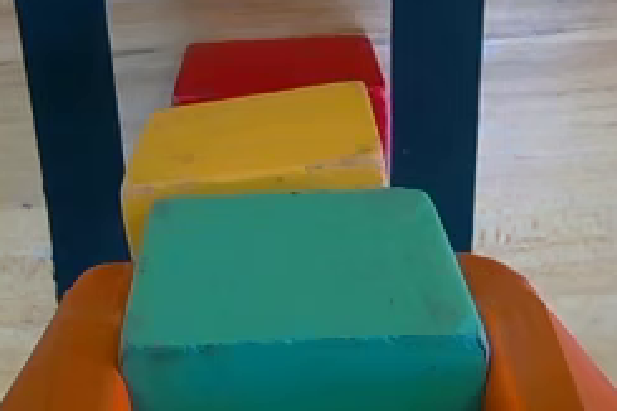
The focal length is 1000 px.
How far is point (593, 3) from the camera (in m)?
0.214
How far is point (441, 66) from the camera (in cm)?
22.1
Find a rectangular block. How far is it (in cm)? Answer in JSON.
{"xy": [298, 139], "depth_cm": 15.2}
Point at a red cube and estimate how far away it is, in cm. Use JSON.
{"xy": [220, 69], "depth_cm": 20.6}
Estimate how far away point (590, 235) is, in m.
0.237
